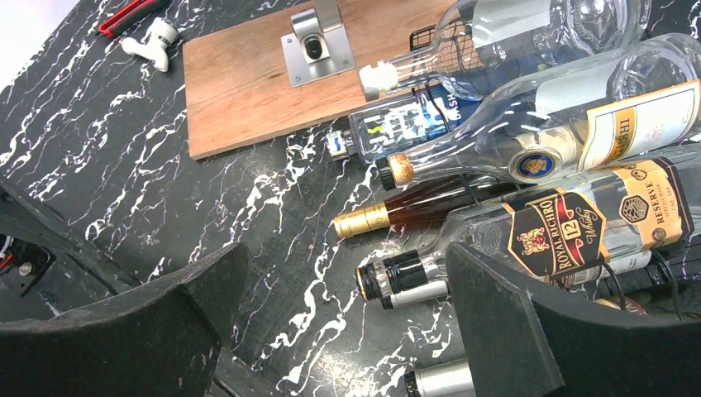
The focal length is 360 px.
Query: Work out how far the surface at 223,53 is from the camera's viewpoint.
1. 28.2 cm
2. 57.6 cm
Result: 2
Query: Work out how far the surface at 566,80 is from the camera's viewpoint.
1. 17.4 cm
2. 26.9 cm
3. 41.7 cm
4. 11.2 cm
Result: 2
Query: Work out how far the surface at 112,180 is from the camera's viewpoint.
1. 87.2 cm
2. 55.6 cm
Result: 2
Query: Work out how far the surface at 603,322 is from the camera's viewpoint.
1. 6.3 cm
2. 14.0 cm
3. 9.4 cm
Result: 1
